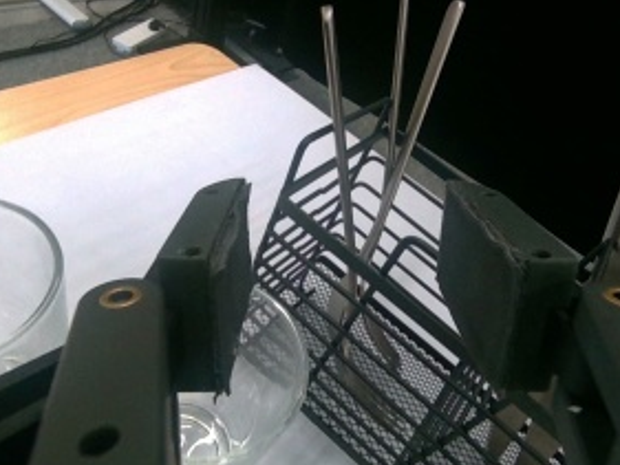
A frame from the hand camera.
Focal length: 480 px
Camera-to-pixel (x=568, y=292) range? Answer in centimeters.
7.7 centimeters
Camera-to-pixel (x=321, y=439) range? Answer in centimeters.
24.9 centimeters
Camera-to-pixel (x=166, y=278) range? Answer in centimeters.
7.9 centimeters
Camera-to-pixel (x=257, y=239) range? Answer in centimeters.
32.3 centimeters
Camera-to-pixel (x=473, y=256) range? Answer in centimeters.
9.3 centimeters
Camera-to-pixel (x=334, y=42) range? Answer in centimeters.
15.2 centimeters
